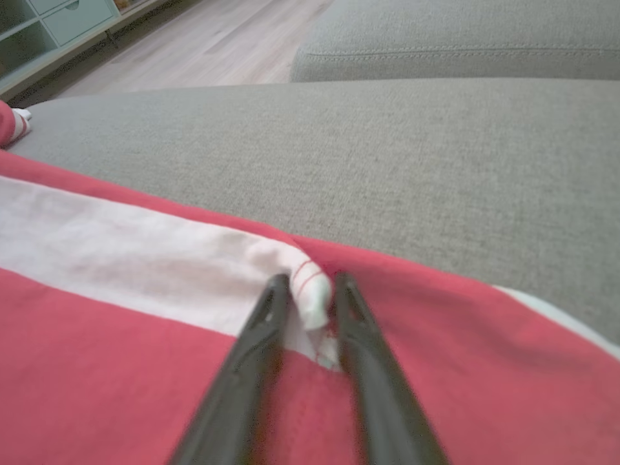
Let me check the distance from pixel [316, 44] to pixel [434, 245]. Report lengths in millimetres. 404 millimetres
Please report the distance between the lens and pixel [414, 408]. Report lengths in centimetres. 5.8 centimetres
